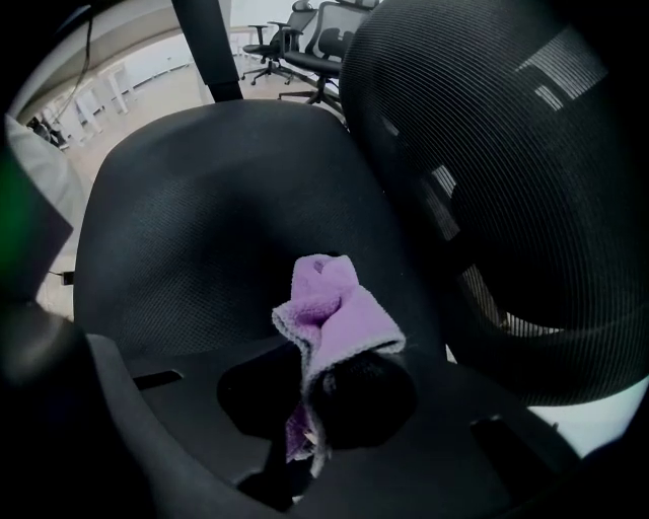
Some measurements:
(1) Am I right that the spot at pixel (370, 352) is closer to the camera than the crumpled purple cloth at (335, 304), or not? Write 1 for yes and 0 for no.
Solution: 1
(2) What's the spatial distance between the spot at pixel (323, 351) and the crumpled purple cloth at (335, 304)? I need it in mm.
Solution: 31
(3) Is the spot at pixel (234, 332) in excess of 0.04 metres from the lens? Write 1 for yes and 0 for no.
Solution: 1
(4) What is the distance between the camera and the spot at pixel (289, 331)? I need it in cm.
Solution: 8.2
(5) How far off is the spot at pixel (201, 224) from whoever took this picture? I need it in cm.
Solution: 10.7
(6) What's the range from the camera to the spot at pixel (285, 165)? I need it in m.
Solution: 0.150
